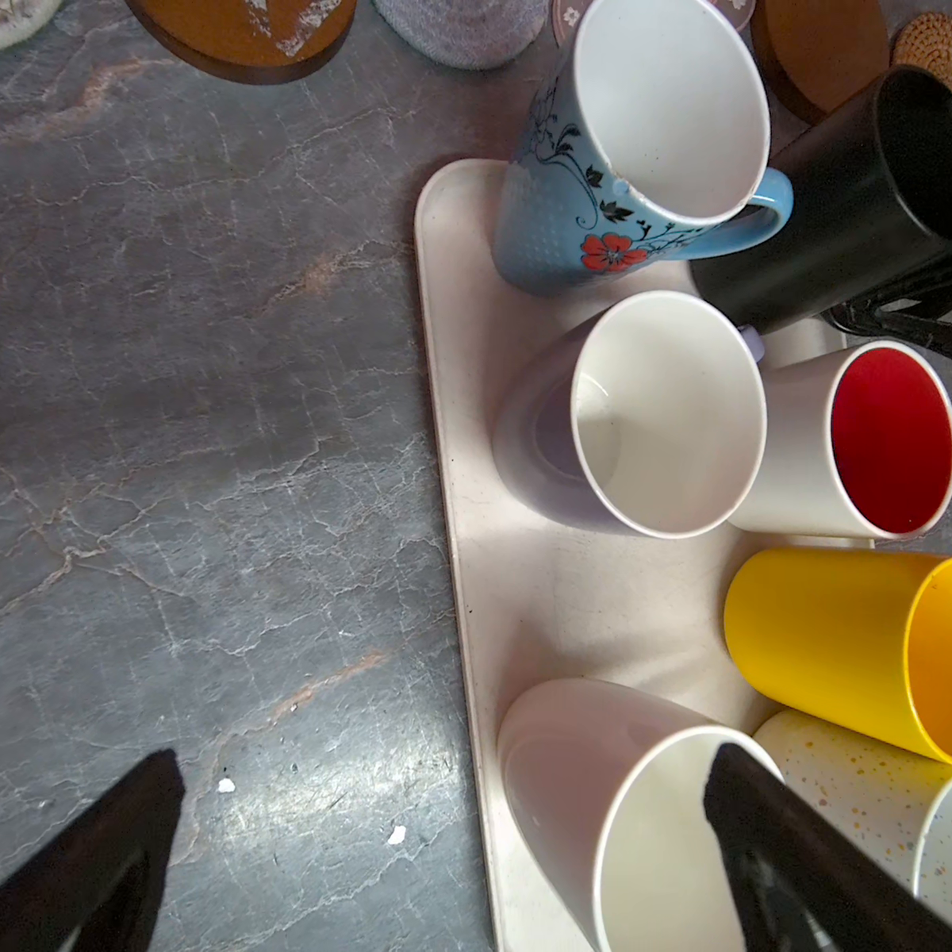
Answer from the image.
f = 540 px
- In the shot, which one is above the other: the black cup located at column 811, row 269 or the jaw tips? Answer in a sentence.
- The black cup located at column 811, row 269 appears above the jaw tips in the shot.
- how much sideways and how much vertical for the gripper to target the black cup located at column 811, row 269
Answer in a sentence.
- The move is 0.173 meters right and 0.054 meters up.
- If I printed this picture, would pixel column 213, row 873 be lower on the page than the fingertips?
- Yes.
